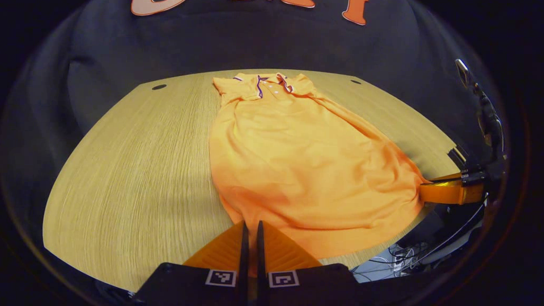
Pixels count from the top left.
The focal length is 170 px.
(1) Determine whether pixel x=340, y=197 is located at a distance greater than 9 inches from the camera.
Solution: no
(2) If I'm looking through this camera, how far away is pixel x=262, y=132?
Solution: The depth of pixel x=262, y=132 is 0.264 metres.
